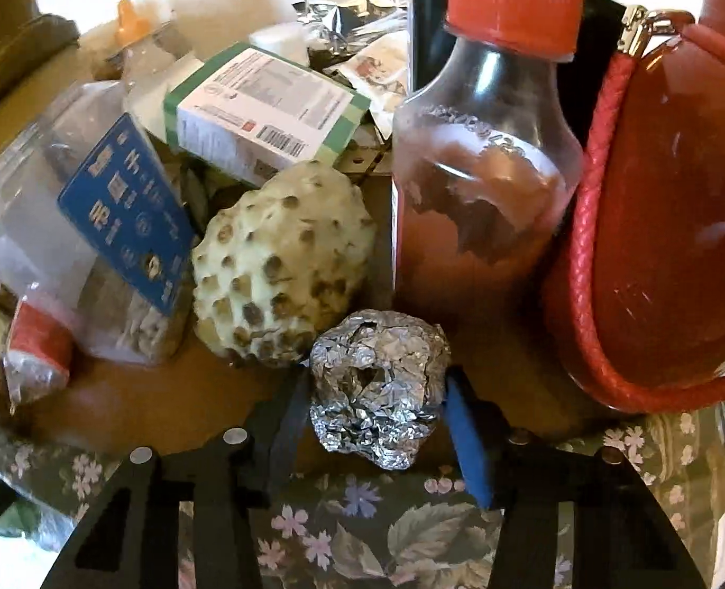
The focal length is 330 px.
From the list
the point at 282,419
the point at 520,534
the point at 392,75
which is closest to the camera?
the point at 520,534

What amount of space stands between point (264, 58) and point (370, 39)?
0.11 metres

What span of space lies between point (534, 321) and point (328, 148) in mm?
169

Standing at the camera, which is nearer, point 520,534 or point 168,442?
point 520,534

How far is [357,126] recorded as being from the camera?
0.22 metres

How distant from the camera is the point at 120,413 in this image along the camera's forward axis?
154 mm

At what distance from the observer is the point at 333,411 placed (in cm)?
11.6

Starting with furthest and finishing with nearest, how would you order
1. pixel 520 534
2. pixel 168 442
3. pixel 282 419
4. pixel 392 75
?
1. pixel 392 75
2. pixel 168 442
3. pixel 282 419
4. pixel 520 534

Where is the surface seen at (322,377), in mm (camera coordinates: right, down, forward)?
(-15, 31, 117)

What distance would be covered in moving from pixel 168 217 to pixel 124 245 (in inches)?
1.63

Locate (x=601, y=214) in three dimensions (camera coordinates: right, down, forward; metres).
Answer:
(0.076, -0.026, 0.082)

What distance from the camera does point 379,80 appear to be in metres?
0.23

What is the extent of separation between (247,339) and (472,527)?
0.441 ft

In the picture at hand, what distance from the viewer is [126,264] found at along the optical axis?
0.14 meters

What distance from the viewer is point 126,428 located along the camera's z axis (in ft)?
0.49

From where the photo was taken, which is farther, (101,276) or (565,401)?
(101,276)

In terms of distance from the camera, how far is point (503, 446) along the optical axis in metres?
0.07

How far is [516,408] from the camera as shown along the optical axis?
13.8 centimetres

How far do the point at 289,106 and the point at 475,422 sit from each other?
0.760 ft

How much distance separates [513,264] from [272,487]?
104 millimetres

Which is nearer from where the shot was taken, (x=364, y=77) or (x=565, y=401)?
(x=565, y=401)

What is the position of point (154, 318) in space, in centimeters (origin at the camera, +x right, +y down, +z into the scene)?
(-13.4, 1.5, 17.9)

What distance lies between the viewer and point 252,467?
68 mm
